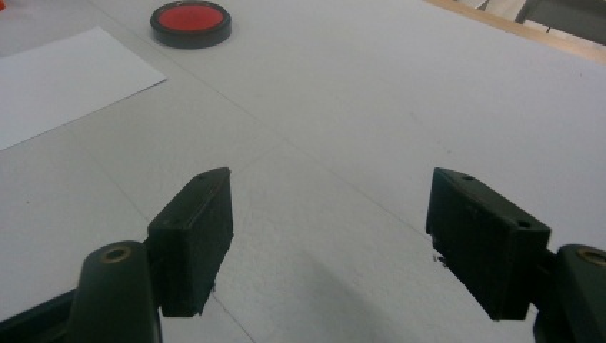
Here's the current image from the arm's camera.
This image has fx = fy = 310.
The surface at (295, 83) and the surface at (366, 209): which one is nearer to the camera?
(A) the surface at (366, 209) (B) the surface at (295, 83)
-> A
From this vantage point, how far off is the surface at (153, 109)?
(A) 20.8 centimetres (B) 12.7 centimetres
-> A
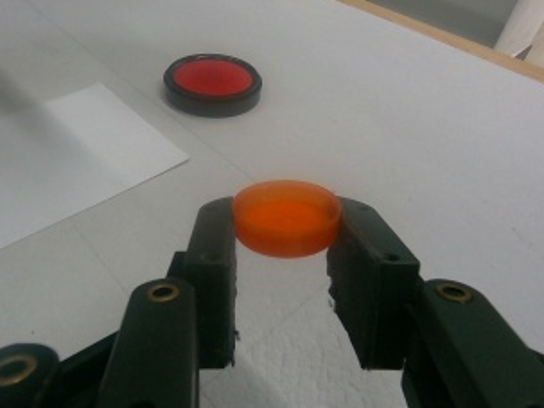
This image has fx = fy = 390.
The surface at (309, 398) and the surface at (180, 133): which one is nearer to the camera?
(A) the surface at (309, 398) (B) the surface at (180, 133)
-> A
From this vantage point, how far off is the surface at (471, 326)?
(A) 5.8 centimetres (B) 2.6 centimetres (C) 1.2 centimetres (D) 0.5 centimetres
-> A
